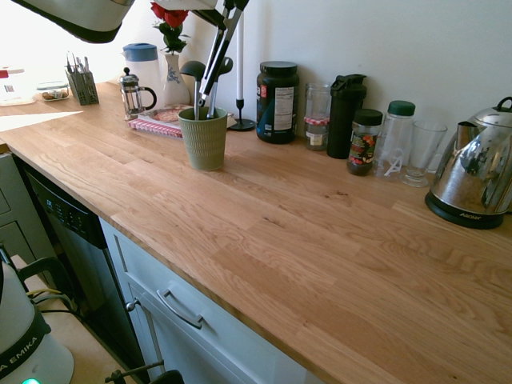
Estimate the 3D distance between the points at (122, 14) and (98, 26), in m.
0.042
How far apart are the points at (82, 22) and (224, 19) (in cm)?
33.1
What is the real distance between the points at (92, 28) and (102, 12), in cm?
3.2
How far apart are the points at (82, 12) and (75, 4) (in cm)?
1.3
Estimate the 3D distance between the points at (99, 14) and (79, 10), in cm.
2.7
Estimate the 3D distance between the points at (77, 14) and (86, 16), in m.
0.012
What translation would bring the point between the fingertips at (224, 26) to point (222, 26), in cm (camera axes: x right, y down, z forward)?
-0.2, 0.6, -1.2
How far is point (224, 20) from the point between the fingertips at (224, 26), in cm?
1.6
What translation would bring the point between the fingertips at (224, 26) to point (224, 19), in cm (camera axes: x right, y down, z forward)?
0.2, -0.6, -1.6
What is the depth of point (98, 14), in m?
0.485
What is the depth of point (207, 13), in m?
0.679
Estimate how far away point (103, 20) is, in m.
0.492
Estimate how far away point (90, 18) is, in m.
0.483
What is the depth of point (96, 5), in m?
0.477
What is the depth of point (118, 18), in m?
0.502
